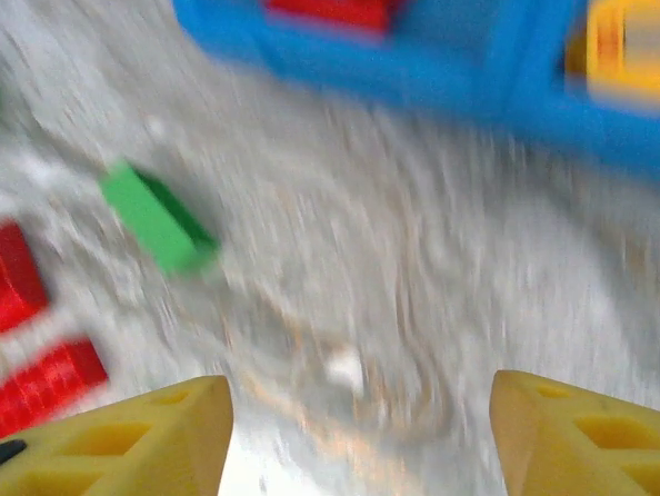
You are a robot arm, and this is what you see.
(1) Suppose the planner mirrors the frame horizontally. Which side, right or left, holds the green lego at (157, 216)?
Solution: right
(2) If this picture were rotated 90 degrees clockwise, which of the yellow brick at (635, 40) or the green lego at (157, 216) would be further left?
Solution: the green lego
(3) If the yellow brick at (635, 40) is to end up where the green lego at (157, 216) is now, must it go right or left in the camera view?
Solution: left
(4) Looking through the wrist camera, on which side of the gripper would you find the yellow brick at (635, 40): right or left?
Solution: right
